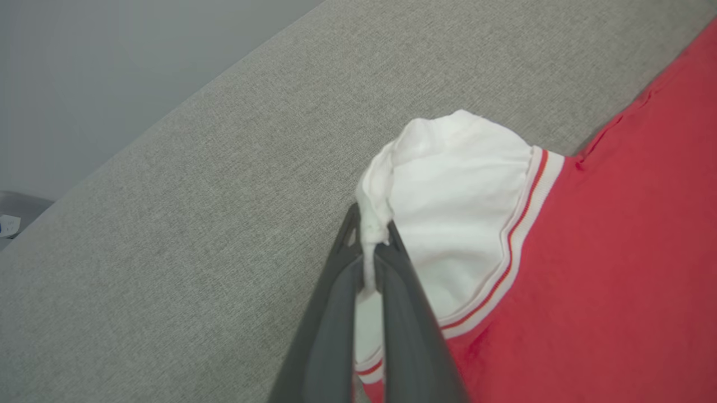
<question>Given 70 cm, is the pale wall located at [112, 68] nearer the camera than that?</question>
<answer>Yes</answer>
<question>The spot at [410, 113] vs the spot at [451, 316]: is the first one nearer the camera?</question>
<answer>No</answer>
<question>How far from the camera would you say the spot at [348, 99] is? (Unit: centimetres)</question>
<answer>Approximately 19.7 cm</answer>
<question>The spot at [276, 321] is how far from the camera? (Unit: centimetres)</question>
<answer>Approximately 15.7 cm</answer>
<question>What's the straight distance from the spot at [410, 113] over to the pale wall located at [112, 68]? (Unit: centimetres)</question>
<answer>Approximately 41.2 cm</answer>
